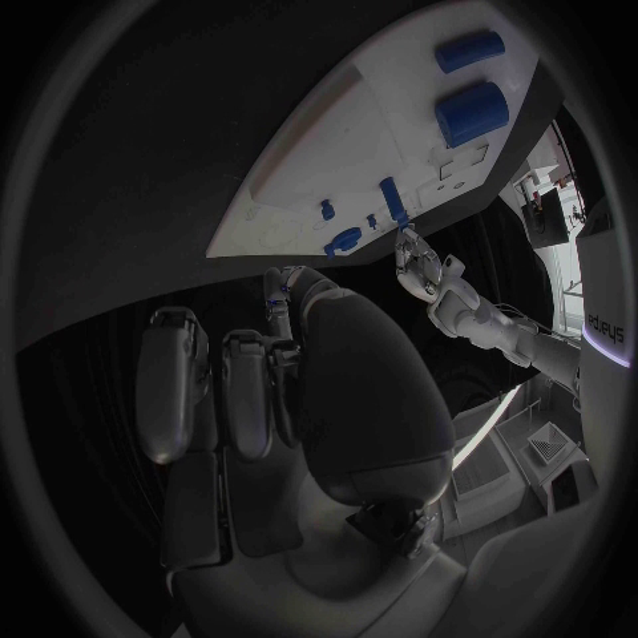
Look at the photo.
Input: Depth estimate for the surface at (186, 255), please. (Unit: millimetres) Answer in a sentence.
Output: In this image, the depth of the surface at (186, 255) is roughly 177 millimetres.
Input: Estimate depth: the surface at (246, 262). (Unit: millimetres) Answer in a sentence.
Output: Looking through the camera, the surface at (246, 262) is about 275 millimetres away.
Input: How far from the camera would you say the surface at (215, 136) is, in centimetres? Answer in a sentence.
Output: The distance between the lens and the surface at (215, 136) is 8.0 centimetres.
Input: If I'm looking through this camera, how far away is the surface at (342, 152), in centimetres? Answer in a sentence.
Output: Along the camera's viewing axis, the surface at (342, 152) is 11.0 centimetres out.
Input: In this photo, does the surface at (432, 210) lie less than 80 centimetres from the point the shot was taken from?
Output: Yes
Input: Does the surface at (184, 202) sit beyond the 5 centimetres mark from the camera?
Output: Yes
